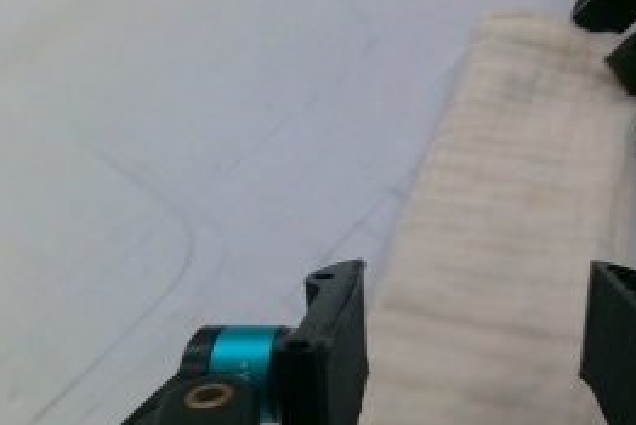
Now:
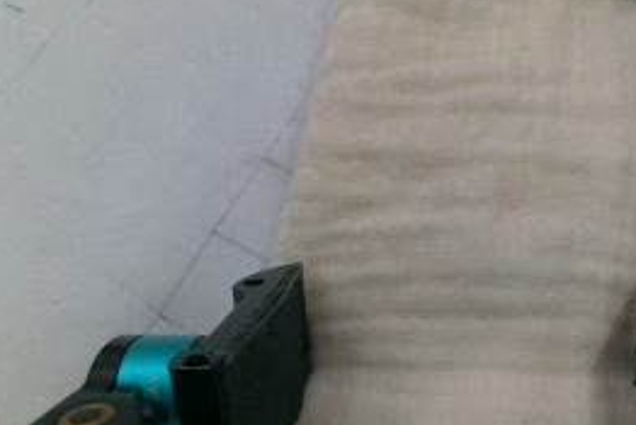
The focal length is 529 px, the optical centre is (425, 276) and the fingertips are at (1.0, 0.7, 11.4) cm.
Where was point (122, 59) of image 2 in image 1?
[322, 132]
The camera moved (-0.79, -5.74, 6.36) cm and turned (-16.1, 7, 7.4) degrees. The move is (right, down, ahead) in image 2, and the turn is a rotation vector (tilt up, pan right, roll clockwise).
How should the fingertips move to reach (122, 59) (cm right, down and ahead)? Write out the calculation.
Same point in image 1: (322, 132)
Lens distortion: small
Without the rotation = (322, 132) rotated by (16.1, -7, -7.4) degrees = (203, -32)
Shift in y = -32 - 59 = -91 px
Pixels from centre = -32 - 276 = -308 px
Depth = (focal length * move down - pixels from centre * move ahead) / shift = (529 * (-5.74) - (-308) * 6.36) / (-91) = (-3036.46 - (-1958.88)) / (-91) = -1077.58 / (-91) = 11.8 cm
Right of the camera = (x - centre x) * depth / focal length = (122 - 425) * 11.8 / 529 = -6.8 cm
Down from the camera = (y - centre y) * depth / focal length = (59 - 276) * 11.8 / 529 = -4.8 cm
From the fingertips = (right, down, depth) - fingertips = (-6.8, -4.8, 11.8) - (1.0, 0.7, 11.4) = (-7.8, -5.5, 0.4) cm
Would closing now pinch that exact spot? no
